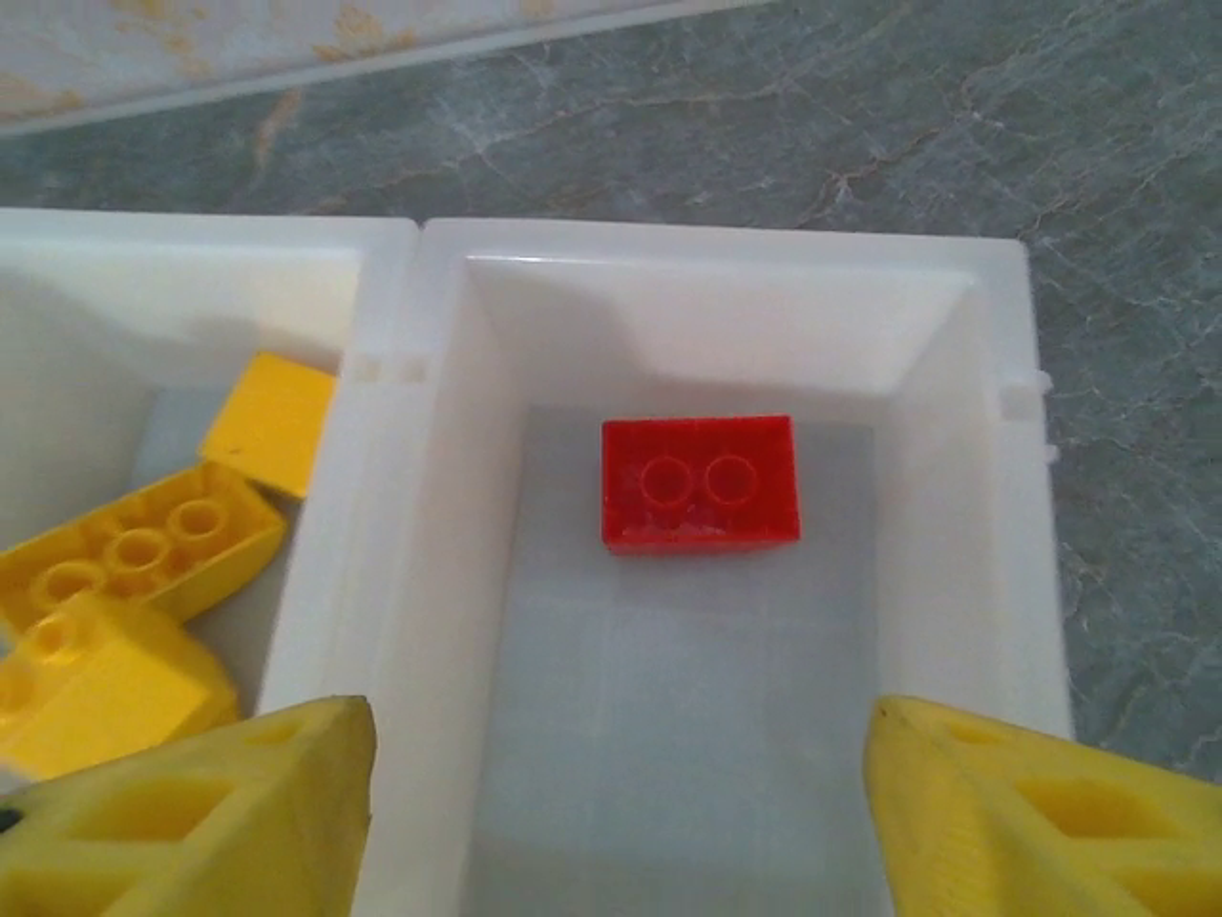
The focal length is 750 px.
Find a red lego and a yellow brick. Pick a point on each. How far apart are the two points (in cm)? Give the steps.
Red lego: at (694, 486), depth ≈ 18.6 cm
Yellow brick: at (264, 434), depth ≈ 19.0 cm
Difference across the image ≈ 11.0 cm
Depth difference = 19.0 − 18.6 = 0.4 cm
Total distance = √(difference across the image² + depth difference²) = √(11.0² + 0.4²) = 11.0 cm
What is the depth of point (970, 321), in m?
0.142
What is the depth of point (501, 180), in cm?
25.6
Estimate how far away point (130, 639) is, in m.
0.158
